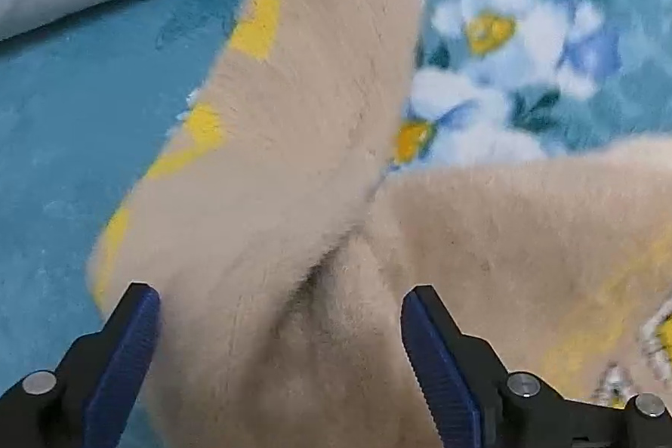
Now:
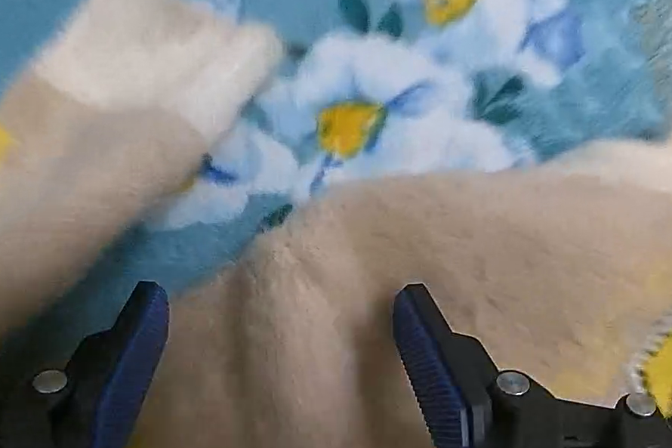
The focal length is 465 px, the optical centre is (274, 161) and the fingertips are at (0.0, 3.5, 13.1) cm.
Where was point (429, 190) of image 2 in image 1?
[456, 177]
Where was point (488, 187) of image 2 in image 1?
[505, 173]
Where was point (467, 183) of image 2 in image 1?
[487, 170]
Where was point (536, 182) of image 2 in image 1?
[544, 166]
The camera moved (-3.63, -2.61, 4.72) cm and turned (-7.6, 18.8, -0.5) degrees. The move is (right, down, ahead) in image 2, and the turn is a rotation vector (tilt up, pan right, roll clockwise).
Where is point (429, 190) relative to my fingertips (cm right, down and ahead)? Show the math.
Same point in image 1: (456, 177)
Lens distortion: small
Corrected for the turn = (456, 177) rotated by (7.6, -18.8, 0.5) degrees = (295, 116)
Parallax in x = 295 - 429 = -134 px
Pixels from centre = 295 - 274 = 21 px
Depth = (focal length * move right - pixels from centre * move ahead) / parallax = (465 * (-3.63) - 21 * 4.72) / (-134) = (-1687.95 - 99.12) / (-134) = -1787.07 / (-134) = 13.3 cm
Right of the camera = (x - centre x) * depth / focal length = (429 - 274) * 13.3 / 465 = 4.4 cm
Down from the camera = (y - centre y) * depth / focal length = (190 - 161) * 13.3 / 465 = 0.8 cm
Offset = (right, down, depth) - fingertips = (4.4, 0.8, 13.3) - (0.0, 3.5, 13.1) = (4.4, -2.7, 0.2) cm
Is that point where the fingertips would close? no
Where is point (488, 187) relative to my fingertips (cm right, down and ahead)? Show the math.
Same point in image 1: (505, 173)
Lens distortion: large, but it has little effect on this depth
Corrected for the turn = (505, 173) rotated by (7.6, -18.8, 0.5) degrees = (337, 114)
Parallax in x = 337 - 488 = -151 px
Pixels from centre = 337 - 274 = 63 px
Depth = (focal length * move right - pixels from centre * move ahead) / parallax = (465 * (-3.63) - 63 * 4.72) / (-151) = (-1687.95 - 297.36) / (-151) = -1985.31 / (-151) = 13.1 cm
Right of the camera ~ 6.5 cm
Down from the camera ~ 0.8 cm
Offset = (right, down, depth) - fingertips = (6.5, 0.8, 13.1) - (0.0, 3.5, 13.1) = (6.5, -2.7, 0.0) cm
Is that point where the fingertips would close? no
